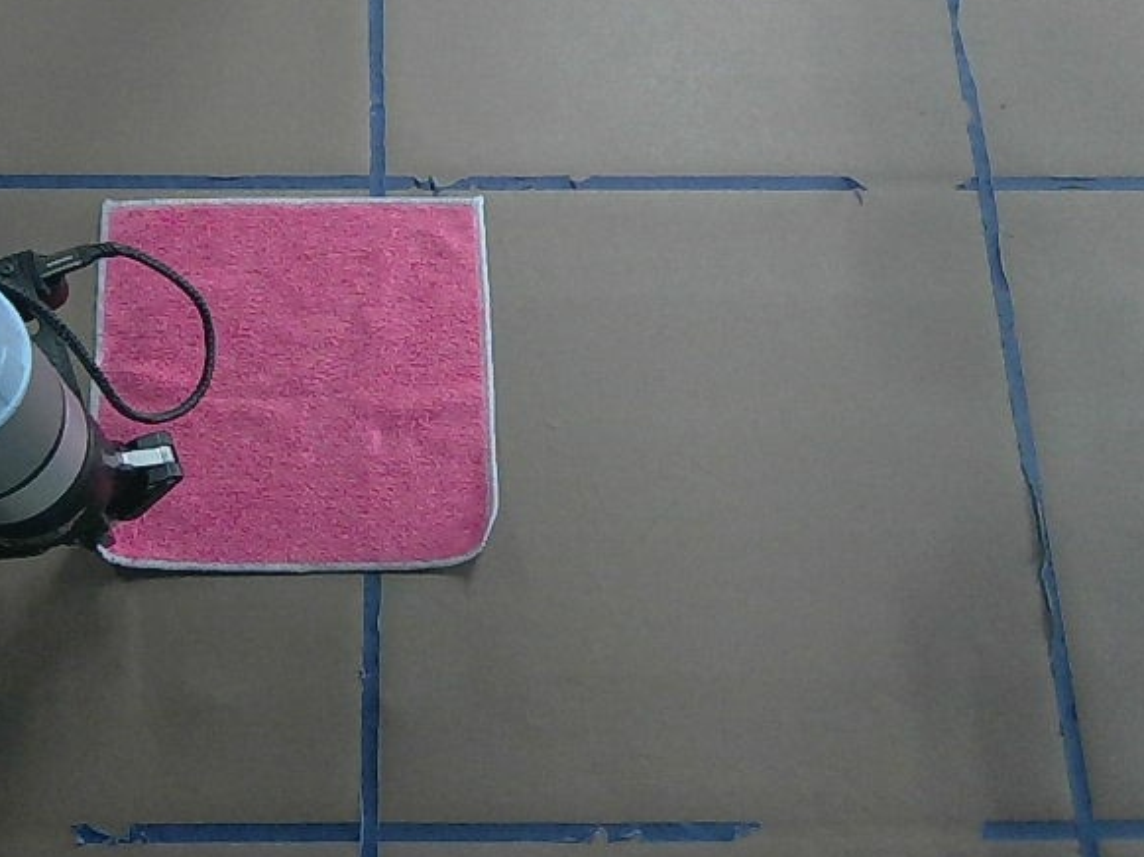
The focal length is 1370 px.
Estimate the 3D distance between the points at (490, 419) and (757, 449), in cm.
16.3
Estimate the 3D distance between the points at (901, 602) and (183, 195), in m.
0.51
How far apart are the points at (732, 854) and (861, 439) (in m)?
0.26
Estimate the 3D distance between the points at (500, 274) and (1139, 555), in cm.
41.6
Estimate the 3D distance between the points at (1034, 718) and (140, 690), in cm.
51.0
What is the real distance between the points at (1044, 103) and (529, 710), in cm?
53.7
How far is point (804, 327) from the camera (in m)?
0.86
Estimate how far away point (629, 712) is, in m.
0.78
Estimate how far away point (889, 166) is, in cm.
90.5
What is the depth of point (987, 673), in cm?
79.0
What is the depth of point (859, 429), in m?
0.84
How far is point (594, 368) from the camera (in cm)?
85.3
